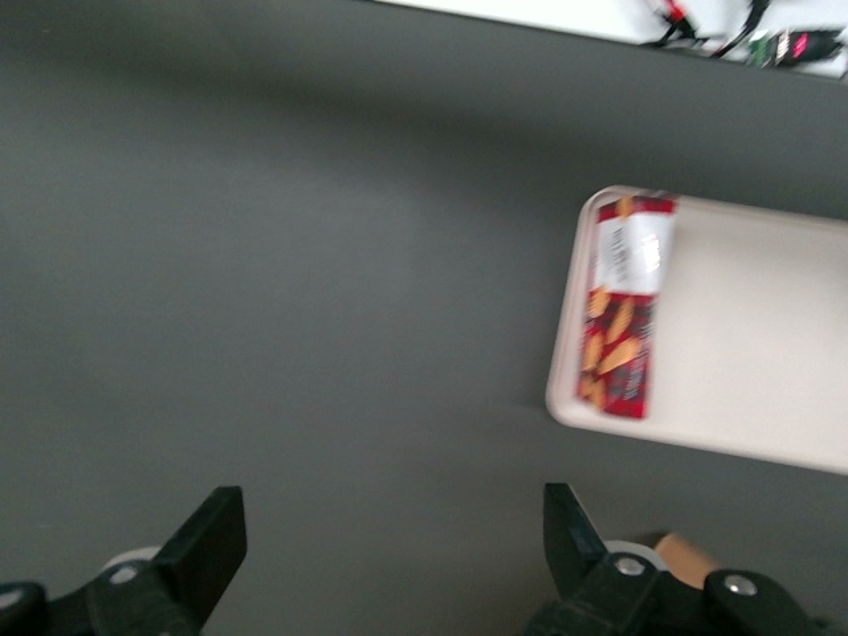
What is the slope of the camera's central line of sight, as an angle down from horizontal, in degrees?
85

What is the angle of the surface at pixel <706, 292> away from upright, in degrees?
90

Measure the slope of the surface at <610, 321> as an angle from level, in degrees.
80

